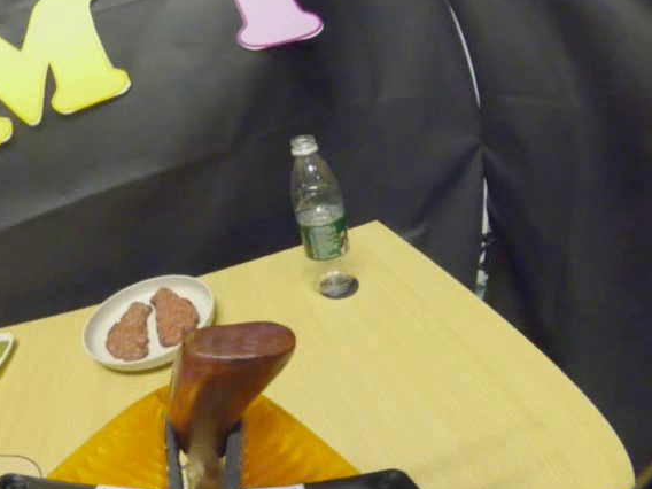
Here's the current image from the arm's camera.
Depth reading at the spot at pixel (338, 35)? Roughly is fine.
That's 24 in.
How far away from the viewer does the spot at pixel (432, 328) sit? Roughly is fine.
Around 16 in.
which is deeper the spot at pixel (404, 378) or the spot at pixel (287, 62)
My answer is the spot at pixel (287, 62).
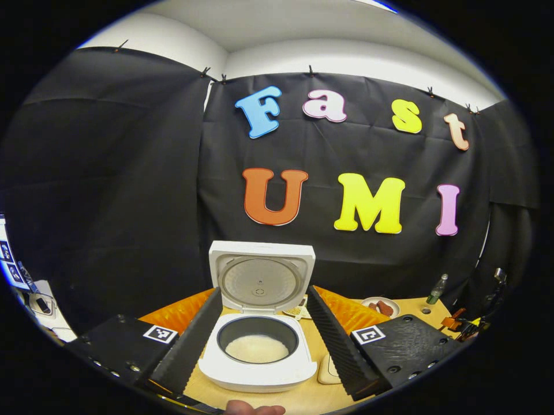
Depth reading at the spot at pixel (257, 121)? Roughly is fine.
That's 33 in.
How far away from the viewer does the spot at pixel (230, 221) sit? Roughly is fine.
Around 35 in.
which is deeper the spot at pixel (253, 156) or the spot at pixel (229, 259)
My answer is the spot at pixel (253, 156).
